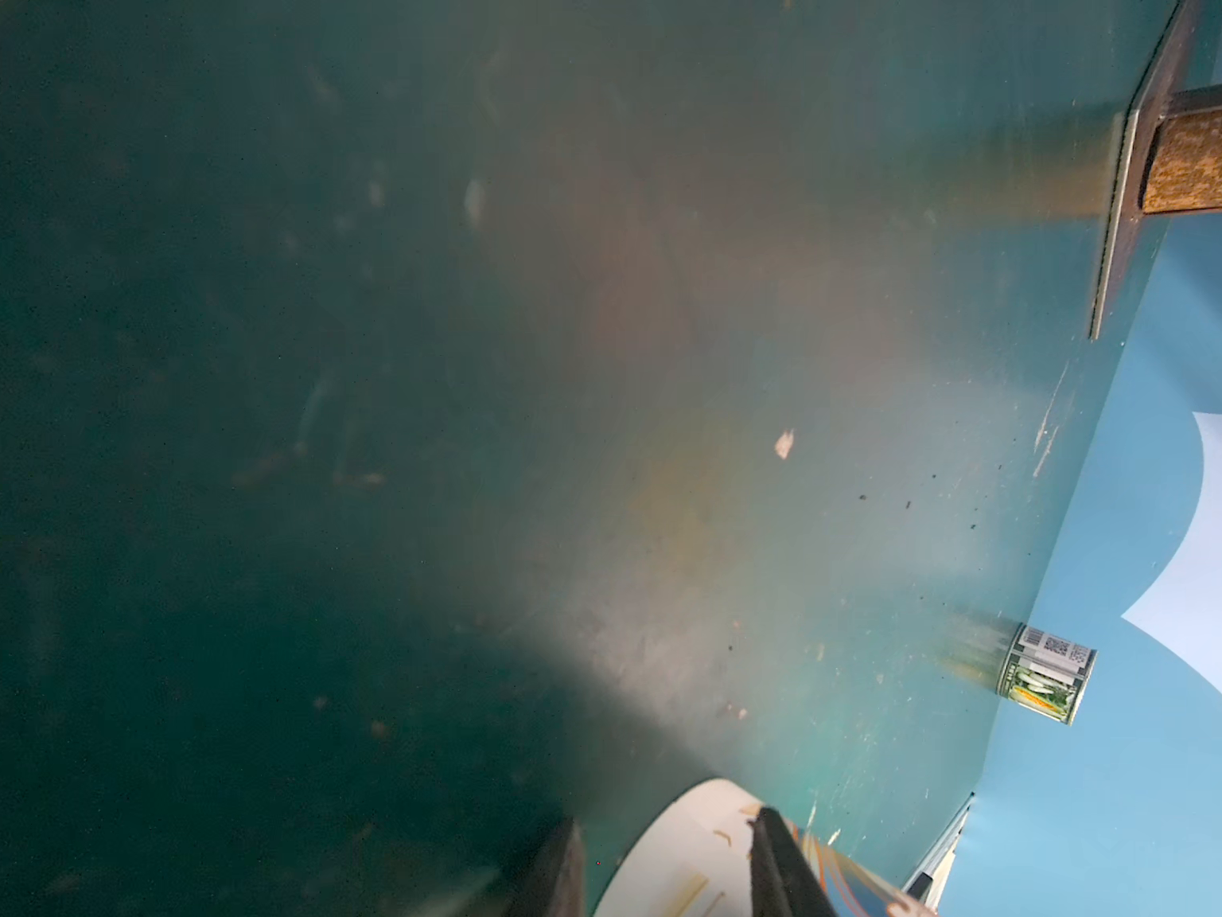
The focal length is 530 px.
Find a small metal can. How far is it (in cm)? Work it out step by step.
Position in the image: (1045, 671)
Endpoints: (1032, 709), (1058, 638)
Size in pixels = √((1058 − 1032)² + (709 − 638)²) = 76 px
True size ≈ 6.4 cm
Distance from the camera = focal length × true size ÷ size in pixels = 530 × 6.4 ÷ 76 = 44.6 cm
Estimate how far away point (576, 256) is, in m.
0.06
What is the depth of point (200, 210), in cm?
4.0
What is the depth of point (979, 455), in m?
0.22
